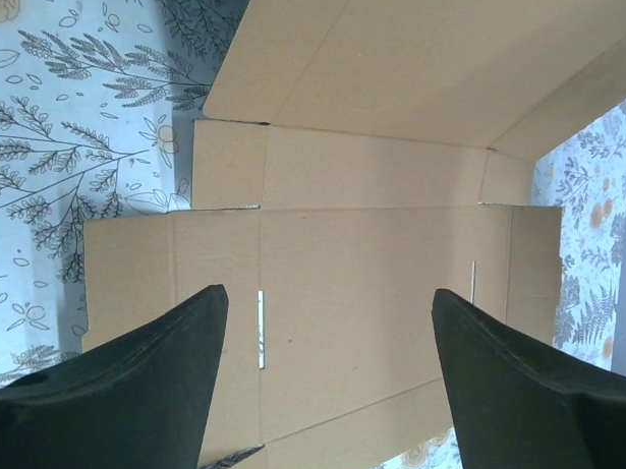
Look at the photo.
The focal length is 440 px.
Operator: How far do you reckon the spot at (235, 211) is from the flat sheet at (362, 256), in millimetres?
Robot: around 123 mm
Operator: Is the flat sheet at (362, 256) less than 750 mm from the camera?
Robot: yep
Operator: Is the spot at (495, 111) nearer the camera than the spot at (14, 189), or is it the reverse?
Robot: the spot at (14, 189)
